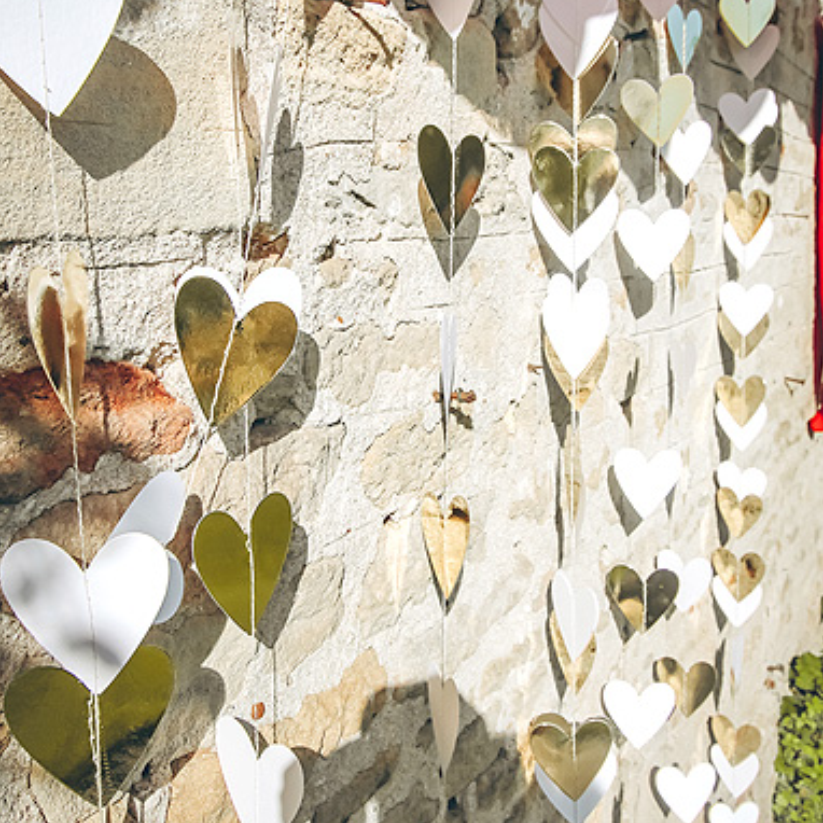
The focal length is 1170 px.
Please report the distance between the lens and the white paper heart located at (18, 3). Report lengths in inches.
20.6 in
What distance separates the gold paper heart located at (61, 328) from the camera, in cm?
54.3 cm
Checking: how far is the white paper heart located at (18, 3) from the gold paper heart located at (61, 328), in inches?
5.7 in
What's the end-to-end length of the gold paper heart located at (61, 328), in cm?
7.7 cm
